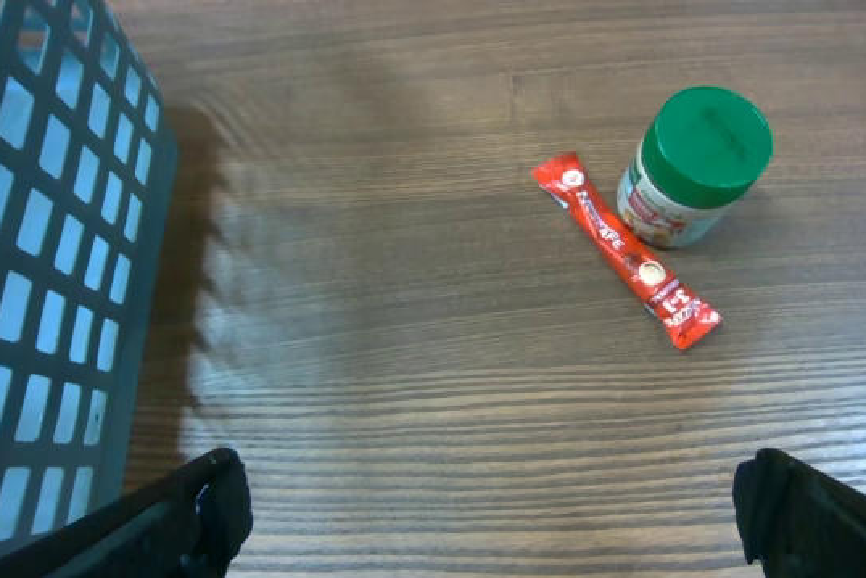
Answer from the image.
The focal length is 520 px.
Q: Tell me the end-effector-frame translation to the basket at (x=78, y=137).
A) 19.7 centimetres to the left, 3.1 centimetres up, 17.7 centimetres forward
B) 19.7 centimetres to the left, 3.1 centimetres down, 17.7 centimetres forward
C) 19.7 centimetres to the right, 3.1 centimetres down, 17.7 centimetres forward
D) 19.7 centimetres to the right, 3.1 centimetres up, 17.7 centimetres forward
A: A
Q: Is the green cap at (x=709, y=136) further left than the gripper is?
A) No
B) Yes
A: A
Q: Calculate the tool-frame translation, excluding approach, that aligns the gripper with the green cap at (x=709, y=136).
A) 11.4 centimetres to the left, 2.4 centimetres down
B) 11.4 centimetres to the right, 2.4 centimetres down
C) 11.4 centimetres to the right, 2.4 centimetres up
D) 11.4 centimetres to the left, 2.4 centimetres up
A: C
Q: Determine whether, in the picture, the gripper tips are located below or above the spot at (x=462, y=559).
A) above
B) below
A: A
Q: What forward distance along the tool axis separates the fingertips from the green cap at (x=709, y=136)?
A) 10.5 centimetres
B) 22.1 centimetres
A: B
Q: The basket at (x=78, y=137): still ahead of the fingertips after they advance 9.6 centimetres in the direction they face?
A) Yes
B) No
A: A
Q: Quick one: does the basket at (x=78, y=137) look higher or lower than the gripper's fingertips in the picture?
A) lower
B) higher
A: B
